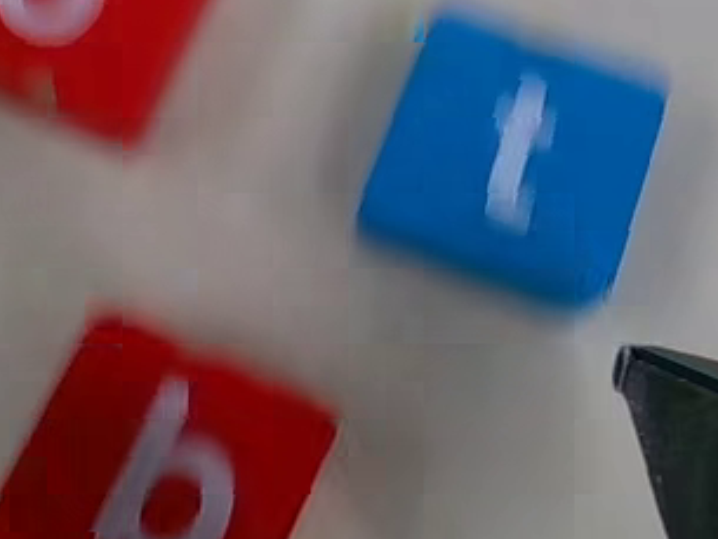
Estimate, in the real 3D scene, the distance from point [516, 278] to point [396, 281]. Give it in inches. 0.6 in
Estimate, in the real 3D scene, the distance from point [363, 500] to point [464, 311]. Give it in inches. 1.1 in
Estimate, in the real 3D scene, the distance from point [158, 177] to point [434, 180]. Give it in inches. 1.5 in
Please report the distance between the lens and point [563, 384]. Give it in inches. 4.8 in
